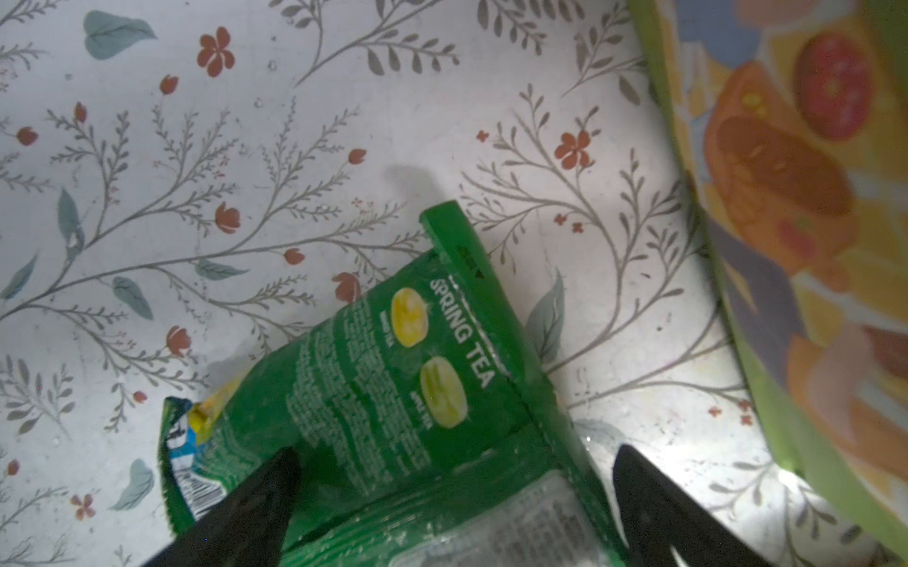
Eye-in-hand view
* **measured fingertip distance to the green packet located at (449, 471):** 0.7 centimetres
